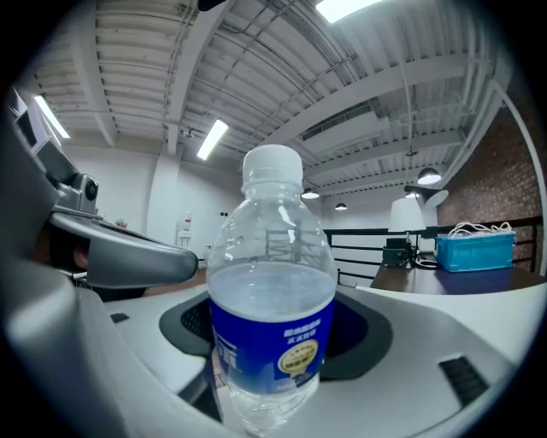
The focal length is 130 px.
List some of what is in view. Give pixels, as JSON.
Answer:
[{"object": "bottle", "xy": [271, 316]}]

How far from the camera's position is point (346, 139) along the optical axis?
1.955 meters

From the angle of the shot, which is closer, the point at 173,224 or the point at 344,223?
the point at 173,224

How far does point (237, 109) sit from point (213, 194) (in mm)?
2063

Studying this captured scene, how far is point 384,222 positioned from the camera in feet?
12.212

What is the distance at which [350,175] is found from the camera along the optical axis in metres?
3.852

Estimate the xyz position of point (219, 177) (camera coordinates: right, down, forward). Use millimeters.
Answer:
(-1435, -1078, 3235)

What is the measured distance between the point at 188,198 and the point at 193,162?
93.3 centimetres

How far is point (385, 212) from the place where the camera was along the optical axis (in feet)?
12.094

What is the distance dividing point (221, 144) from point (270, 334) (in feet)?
11.036

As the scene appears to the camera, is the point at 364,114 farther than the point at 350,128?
No

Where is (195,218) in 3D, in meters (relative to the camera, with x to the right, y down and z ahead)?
(-1.869, 0.023, 2.845)

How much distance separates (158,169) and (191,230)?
160.5 cm

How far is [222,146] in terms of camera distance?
273.7cm

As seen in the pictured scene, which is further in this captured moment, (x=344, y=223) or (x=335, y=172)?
(x=344, y=223)

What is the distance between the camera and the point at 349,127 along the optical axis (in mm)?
1656

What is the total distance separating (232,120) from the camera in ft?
6.511

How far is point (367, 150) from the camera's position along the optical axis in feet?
8.002
